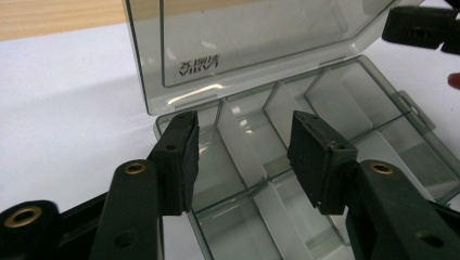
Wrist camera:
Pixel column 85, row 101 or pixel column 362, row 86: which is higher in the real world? Pixel column 362, row 86.
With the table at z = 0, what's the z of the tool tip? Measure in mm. Roughly 77 mm.
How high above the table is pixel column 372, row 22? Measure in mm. Roughly 68 mm.
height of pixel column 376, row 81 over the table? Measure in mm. Roughly 37 mm.
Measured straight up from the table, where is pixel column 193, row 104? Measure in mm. Roughly 40 mm.
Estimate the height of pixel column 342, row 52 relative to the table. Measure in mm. Roughly 41 mm.
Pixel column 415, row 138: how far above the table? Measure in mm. Roughly 29 mm.
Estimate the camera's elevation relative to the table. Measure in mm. Roughly 176 mm.
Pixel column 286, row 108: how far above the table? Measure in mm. Roughly 32 mm.
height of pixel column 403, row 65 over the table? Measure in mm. Roughly 0 mm.
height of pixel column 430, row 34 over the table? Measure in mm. Roughly 90 mm.
